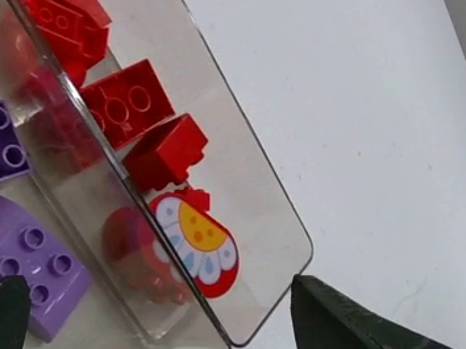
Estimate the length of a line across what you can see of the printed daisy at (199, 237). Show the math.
True span ~ 4.7 cm
Endpoints: (174, 195), (221, 274)
Span in the image = sqrt((221 - 174)**2 + (274 - 195)**2) = 92 px
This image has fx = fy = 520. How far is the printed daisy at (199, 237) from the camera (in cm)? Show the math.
Distance from the camera = focal length * true span / span in the image = 520 * 4.7 / 92 = 26.6 cm
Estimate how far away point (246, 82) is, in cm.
34.2
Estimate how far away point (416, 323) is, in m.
0.445
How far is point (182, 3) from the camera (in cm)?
22.9
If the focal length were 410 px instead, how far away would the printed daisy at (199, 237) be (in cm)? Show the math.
Distance from the camera = focal length * true span / span in the image = 410 * 4.7 / 92 = 20.9 cm
